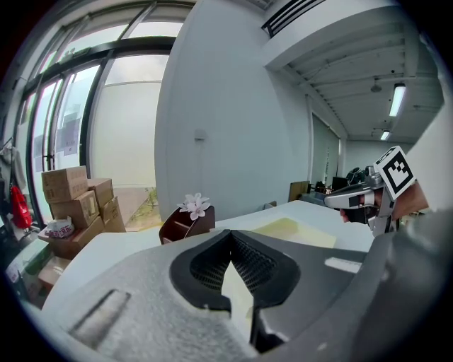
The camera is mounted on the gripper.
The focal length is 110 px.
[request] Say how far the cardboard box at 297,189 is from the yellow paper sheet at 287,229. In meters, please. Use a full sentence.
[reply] Going straight from the cardboard box at 297,189 to the yellow paper sheet at 287,229 covers 1.494 metres.
